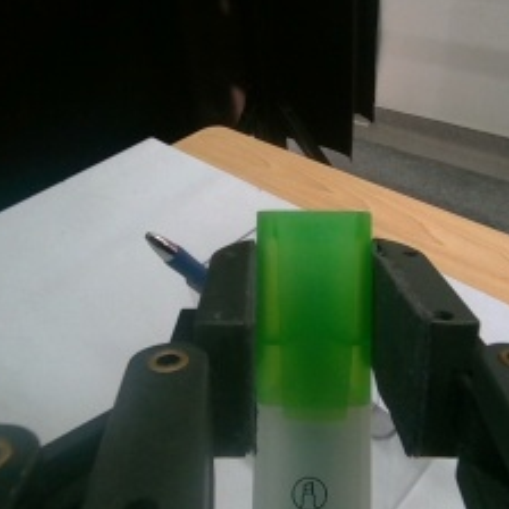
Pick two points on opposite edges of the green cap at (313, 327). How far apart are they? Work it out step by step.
True size ≈ 3.8 cm
Endpoints: (313, 212), (313, 414)
Apparent size = 414 − 212 = 202 px
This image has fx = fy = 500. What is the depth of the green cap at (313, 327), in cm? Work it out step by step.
Depth = focal length × true size ÷ apparent size = 500 × 3.8 ÷ 202 = 9.4 cm
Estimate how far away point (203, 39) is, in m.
1.415
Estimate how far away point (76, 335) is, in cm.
37.6
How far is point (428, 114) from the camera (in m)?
1.794
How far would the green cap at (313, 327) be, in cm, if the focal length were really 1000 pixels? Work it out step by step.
Depth = focal length × true size ÷ apparent size = 1000 × 3.8 ÷ 202 = 18.8 cm
